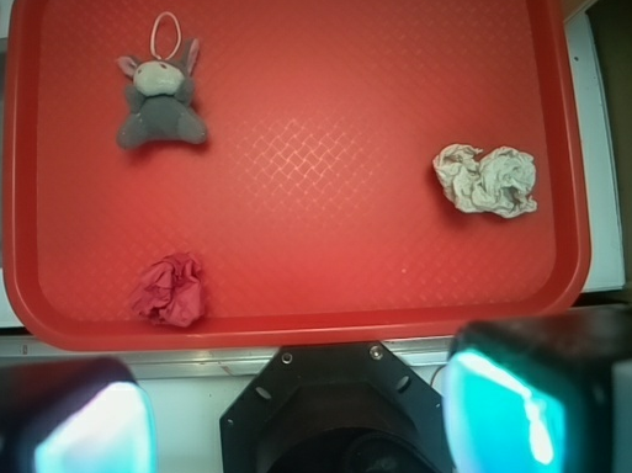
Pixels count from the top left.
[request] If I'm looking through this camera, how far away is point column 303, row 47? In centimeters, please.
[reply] 29.8 cm
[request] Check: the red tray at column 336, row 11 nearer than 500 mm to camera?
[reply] Yes
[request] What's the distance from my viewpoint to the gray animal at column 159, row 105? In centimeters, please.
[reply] 25.8 cm
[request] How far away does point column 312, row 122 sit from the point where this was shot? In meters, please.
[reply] 0.296 m
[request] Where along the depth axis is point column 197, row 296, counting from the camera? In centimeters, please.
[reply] 26.6 cm
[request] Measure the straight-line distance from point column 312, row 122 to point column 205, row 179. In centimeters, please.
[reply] 8.8 cm
